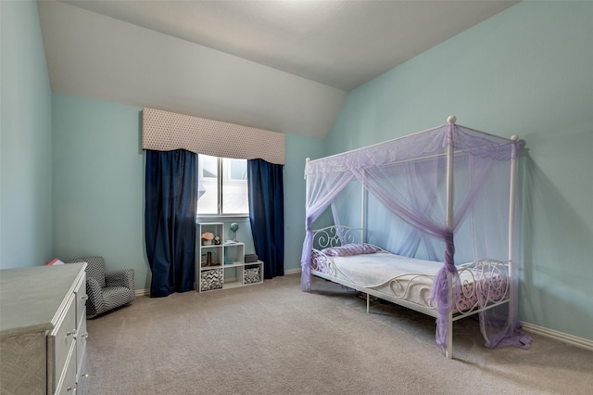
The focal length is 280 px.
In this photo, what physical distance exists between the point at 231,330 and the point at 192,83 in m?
3.35

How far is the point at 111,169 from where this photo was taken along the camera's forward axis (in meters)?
3.88

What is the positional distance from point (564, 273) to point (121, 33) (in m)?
5.49

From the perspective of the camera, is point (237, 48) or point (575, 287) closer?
point (575, 287)

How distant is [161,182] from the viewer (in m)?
4.11

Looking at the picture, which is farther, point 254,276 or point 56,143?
point 254,276

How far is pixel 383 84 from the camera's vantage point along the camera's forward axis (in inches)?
182

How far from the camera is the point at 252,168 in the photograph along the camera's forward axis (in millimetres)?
4992

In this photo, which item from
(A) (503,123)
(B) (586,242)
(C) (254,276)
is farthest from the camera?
(C) (254,276)

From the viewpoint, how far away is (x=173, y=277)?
416cm

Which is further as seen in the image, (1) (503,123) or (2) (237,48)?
(2) (237,48)

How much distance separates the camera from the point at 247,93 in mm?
4523

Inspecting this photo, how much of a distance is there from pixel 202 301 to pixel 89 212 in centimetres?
192

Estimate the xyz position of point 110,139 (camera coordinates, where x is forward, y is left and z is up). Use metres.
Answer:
(3.88, 2.57, 0.80)

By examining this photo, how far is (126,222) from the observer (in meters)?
3.97

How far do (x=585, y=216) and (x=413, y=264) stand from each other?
168 centimetres

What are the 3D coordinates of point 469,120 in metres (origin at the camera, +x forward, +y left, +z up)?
(3.52, -2.17, 0.97)

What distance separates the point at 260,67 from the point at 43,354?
13.7 feet

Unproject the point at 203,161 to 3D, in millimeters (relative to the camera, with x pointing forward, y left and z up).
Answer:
(4680, 1553, 595)

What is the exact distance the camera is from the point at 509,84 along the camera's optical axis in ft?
10.4

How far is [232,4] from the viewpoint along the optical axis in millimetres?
2957

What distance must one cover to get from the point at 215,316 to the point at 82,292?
5.77ft

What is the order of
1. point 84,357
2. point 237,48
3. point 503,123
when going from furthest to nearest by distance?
point 237,48 → point 503,123 → point 84,357
